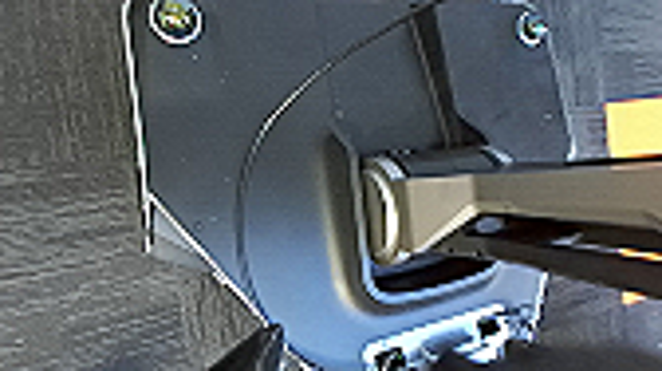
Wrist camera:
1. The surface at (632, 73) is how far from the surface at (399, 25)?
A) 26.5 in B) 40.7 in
B
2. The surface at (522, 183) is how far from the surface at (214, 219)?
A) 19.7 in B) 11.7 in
B
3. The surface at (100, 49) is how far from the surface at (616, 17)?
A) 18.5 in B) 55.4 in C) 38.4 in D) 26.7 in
B
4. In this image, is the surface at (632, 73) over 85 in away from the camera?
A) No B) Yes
A
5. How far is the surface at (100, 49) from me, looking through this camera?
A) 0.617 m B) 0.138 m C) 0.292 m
A
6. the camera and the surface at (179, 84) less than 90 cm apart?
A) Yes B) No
A
